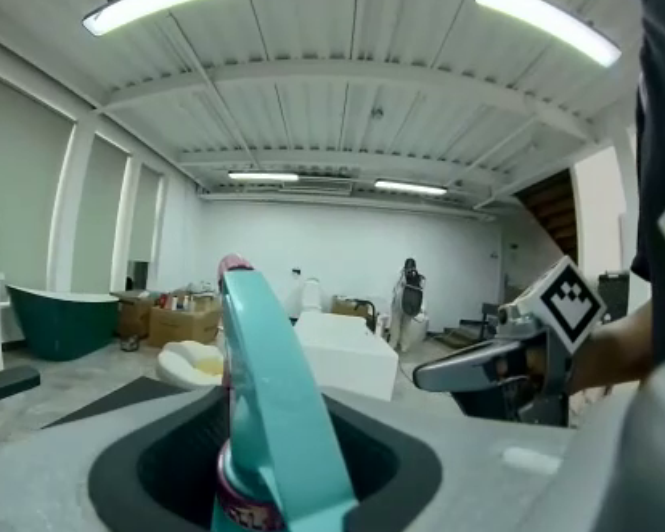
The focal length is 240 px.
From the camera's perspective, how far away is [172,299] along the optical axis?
2365 millimetres

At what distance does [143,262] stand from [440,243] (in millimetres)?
5751

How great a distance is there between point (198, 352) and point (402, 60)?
3170 millimetres

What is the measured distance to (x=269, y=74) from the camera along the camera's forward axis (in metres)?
1.80

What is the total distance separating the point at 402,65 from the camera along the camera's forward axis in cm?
188.6

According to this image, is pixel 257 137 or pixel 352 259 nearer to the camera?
pixel 257 137

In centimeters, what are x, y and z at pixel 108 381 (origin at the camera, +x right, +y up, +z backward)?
(-170.3, -95.0, -126.8)

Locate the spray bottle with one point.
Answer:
(270, 458)

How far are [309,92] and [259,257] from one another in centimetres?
330.4

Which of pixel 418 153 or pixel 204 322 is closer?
pixel 204 322

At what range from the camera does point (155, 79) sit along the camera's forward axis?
1715mm

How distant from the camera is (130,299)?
6.976 ft

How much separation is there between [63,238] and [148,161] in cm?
193.2

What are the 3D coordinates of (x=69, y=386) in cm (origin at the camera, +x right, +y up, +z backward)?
(-184.6, -92.3, -98.9)

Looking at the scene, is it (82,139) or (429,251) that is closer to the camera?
(82,139)

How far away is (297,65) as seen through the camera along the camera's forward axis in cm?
181.8

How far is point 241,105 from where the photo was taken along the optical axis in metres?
2.43

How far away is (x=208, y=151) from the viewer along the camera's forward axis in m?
3.44
